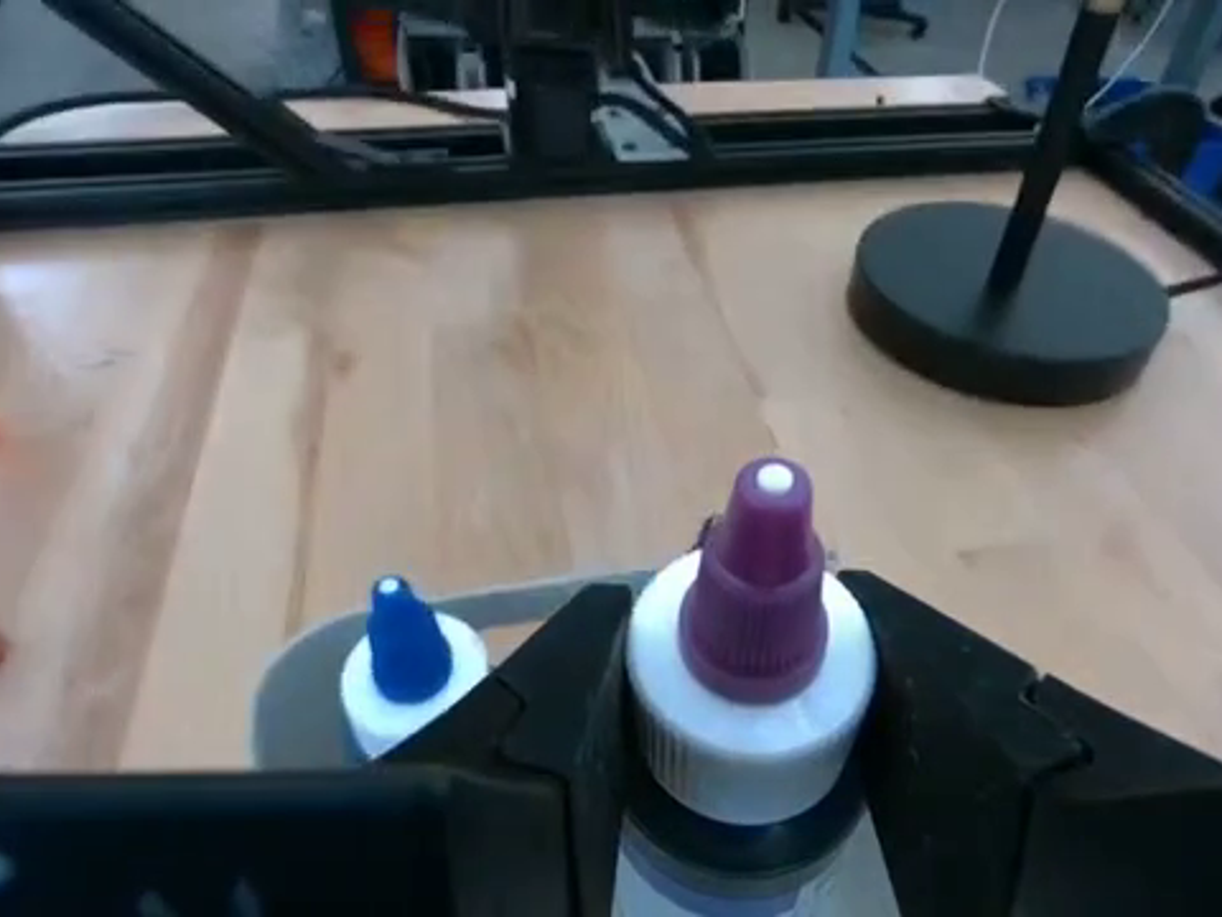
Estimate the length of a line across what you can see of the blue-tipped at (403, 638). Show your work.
Real size: about 1.2 cm
Edge pixels: (371, 643), (441, 634)
Size in the image = sqrt((441 - 371)^2 + (643 - 634)^2) = 71 px
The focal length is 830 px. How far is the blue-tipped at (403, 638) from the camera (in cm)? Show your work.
Distance = focal length * real size / size in the image = 830 * 1.2 / 71 = 14.0 cm
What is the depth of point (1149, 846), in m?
0.047
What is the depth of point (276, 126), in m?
0.445
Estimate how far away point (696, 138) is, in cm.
50.0
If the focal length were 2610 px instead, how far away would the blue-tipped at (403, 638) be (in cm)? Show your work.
Distance = focal length * real size / size in the image = 2610 * 1.2 / 71 = 44.1 cm
